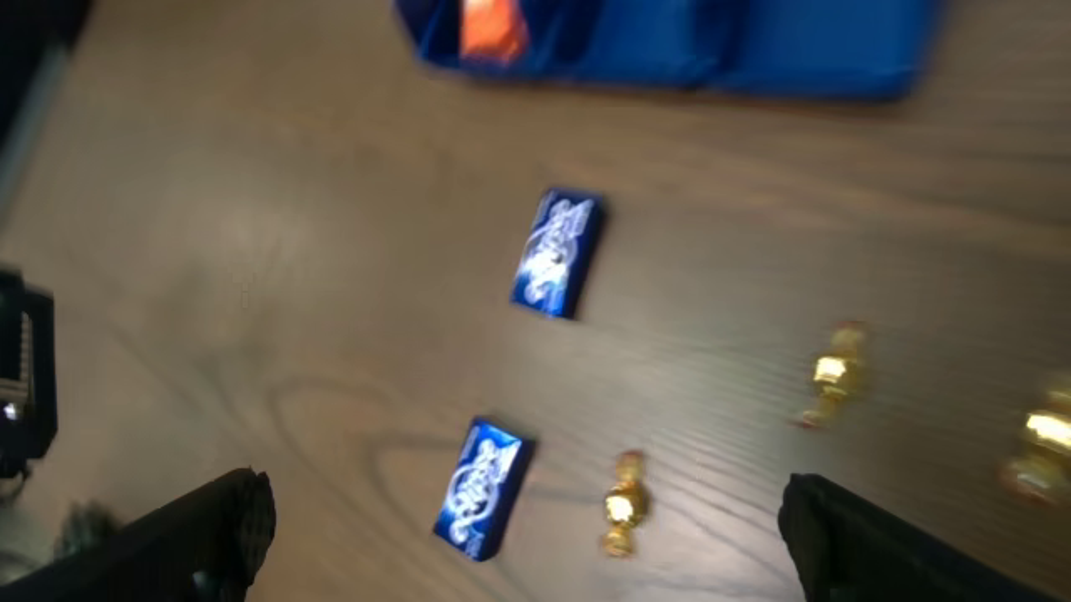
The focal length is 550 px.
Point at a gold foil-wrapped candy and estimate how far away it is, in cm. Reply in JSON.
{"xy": [626, 499], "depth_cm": 30.0}
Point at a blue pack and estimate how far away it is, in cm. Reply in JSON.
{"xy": [559, 248], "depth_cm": 32.4}
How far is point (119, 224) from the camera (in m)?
0.58
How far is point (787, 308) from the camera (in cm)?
29.0
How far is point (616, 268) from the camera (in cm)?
33.5
